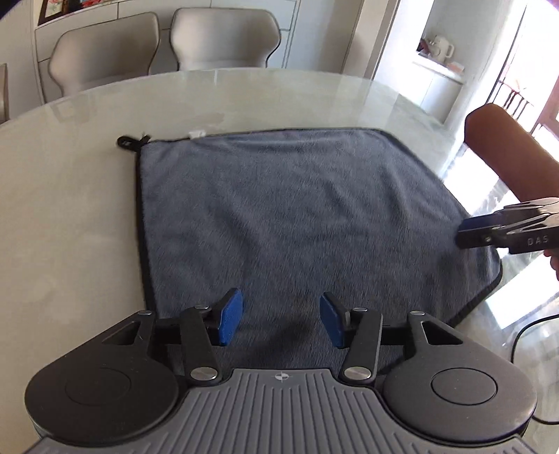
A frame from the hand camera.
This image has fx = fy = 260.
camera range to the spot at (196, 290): 16 cm
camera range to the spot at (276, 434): 4 cm
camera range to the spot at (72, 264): 15 cm
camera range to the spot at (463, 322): 18 cm
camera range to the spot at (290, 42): 107 cm
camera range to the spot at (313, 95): 42 cm
